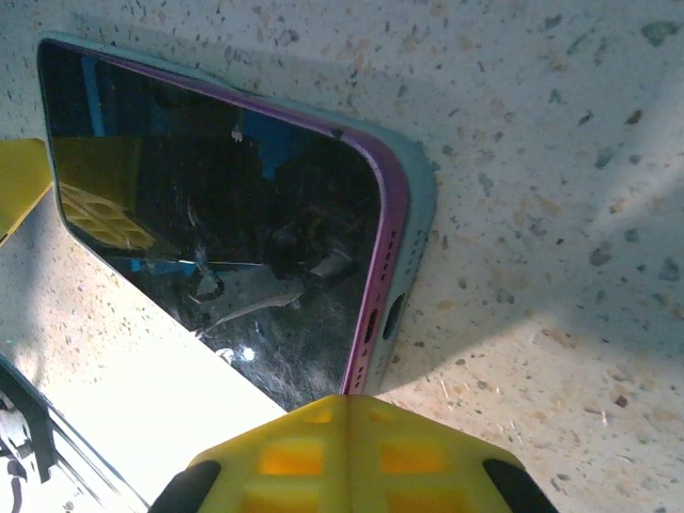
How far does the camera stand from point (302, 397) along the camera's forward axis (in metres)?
0.109

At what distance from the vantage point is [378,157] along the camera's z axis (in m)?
0.077

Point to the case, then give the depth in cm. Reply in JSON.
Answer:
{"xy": [419, 203], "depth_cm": 8.2}

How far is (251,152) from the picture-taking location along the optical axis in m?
0.096

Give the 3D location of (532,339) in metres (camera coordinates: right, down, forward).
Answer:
(0.037, 0.015, 0.082)

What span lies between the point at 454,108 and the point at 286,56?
0.142ft

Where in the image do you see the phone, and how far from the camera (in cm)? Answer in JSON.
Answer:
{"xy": [213, 214], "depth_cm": 11.1}

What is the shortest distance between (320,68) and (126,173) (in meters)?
0.075

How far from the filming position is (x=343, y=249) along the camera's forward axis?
0.286 ft

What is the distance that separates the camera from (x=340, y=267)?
8.9cm

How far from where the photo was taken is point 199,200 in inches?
4.43

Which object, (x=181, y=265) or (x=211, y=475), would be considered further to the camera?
(x=181, y=265)

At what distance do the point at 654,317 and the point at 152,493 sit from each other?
23.7cm

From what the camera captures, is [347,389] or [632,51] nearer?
[632,51]

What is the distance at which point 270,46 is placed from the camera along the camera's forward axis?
0.099 m

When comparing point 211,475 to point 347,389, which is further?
point 347,389

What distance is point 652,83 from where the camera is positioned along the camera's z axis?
0.203 feet

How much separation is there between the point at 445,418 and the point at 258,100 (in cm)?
8.5

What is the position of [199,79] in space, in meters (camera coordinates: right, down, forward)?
(-0.037, -0.046, 0.106)
